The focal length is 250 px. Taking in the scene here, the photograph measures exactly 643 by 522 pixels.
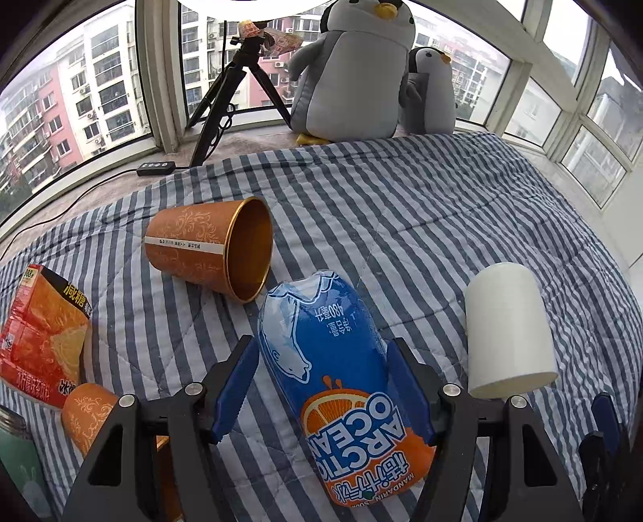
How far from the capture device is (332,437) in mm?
92

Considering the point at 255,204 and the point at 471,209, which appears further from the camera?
the point at 471,209

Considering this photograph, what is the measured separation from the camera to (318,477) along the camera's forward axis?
116 mm

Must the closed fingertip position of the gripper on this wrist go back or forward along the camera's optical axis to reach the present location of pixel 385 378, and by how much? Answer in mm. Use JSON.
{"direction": "back", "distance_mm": 28}

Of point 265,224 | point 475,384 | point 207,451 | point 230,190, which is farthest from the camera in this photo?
point 230,190

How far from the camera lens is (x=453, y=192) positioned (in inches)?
11.68

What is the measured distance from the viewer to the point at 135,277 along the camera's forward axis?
0.174 m

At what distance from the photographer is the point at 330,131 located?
0.321m

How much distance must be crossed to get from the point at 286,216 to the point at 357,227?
67 millimetres

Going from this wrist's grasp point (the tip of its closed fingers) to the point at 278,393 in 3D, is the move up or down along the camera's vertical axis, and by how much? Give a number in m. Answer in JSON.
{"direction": "down", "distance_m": 0.044}

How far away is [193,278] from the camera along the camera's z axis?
14.7 centimetres

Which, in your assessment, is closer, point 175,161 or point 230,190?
point 230,190

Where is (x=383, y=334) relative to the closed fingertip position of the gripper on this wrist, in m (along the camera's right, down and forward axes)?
(0.045, 0.011, 0.046)

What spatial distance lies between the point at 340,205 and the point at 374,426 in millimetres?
206

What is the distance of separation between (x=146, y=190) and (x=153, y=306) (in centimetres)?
16.4

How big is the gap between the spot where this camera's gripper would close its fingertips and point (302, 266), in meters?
0.081

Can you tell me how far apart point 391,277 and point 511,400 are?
0.497 ft

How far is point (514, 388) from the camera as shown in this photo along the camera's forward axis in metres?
0.112

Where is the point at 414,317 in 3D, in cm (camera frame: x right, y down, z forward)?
(7.3, 3.6, 18.6)

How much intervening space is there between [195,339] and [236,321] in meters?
0.034

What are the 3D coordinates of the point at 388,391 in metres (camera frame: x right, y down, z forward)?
(0.029, 0.053, 0.098)

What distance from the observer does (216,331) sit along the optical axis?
6.36 inches

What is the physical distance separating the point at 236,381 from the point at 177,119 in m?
0.395

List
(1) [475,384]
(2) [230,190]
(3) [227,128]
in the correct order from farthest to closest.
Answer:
(3) [227,128], (2) [230,190], (1) [475,384]

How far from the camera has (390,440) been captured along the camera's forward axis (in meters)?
0.086

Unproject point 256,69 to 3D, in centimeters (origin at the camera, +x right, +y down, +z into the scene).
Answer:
(-8.1, -25.3, 22.1)

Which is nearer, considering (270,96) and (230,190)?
(230,190)
